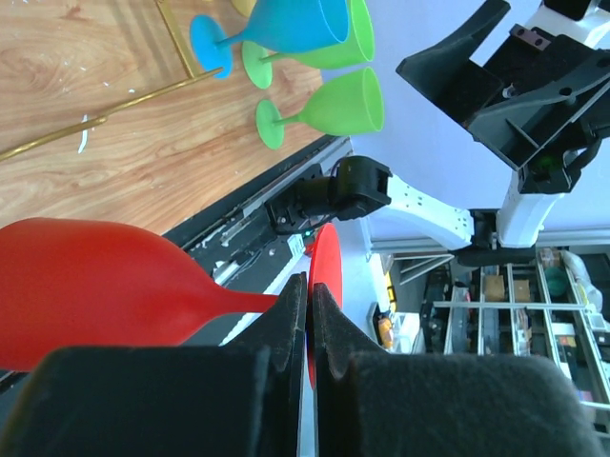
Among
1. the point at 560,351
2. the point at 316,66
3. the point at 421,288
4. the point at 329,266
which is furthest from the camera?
the point at 421,288

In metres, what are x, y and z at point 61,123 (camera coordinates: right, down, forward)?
(-0.199, -0.087, 0.293)

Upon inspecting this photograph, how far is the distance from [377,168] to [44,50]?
41.2cm

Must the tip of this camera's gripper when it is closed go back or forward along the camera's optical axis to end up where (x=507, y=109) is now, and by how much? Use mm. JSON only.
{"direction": "forward", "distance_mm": 116}

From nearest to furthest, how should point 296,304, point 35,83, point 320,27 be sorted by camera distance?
point 296,304 → point 35,83 → point 320,27

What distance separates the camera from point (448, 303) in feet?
18.039

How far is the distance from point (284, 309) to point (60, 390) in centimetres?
7.0

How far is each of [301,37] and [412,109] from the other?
47.3 centimetres

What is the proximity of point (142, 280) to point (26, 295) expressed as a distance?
0.159 ft

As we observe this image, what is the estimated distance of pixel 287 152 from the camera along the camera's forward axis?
614 millimetres

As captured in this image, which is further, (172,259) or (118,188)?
(118,188)

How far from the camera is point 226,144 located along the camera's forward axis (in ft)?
1.552

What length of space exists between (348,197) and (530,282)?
5.750 metres

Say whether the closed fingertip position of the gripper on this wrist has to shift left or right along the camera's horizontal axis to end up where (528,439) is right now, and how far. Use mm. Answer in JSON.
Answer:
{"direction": "right", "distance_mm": 18}

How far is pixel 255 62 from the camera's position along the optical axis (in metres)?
0.538

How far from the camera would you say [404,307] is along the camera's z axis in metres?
4.557

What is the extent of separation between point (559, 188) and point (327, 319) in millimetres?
432

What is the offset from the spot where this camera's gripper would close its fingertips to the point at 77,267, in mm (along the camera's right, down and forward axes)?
(-103, -3, 15)

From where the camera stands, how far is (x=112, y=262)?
0.166 metres

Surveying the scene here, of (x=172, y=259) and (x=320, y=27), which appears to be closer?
(x=172, y=259)

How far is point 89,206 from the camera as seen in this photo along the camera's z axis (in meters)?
0.309

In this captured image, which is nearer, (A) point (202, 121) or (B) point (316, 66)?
(A) point (202, 121)

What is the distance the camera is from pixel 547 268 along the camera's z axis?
5364 millimetres

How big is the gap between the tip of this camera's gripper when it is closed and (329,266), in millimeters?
18

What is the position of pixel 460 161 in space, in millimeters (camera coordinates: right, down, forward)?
(326, -154, 806)

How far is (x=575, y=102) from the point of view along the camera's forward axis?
28.0 centimetres

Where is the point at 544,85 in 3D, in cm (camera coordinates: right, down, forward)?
(19.3, -12.1, 30.3)
